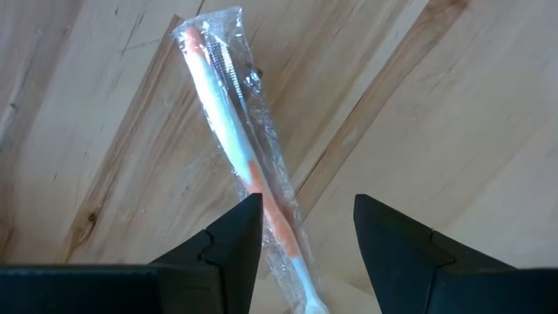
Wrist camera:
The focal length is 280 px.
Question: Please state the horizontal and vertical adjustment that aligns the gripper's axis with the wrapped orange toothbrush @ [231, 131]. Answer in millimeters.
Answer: 32 mm to the left, then 24 mm up

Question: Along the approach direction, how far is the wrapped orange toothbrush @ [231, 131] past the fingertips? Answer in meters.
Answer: Roughly 0.025 m

